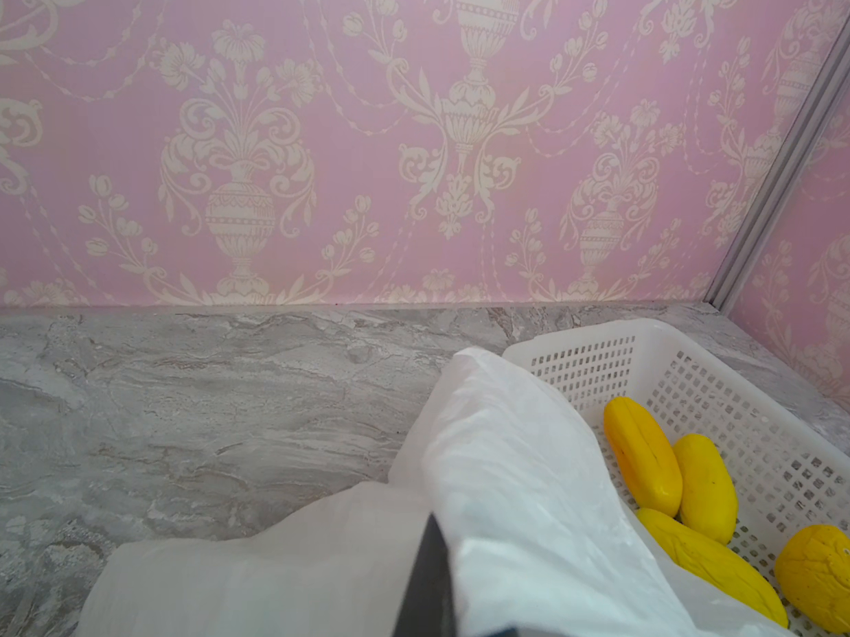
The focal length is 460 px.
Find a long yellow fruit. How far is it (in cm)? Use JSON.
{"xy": [637, 439], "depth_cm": 47.9}
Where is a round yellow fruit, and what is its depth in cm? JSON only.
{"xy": [834, 585], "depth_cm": 37.0}
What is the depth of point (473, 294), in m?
0.76
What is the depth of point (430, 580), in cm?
7.7
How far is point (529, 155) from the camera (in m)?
0.67
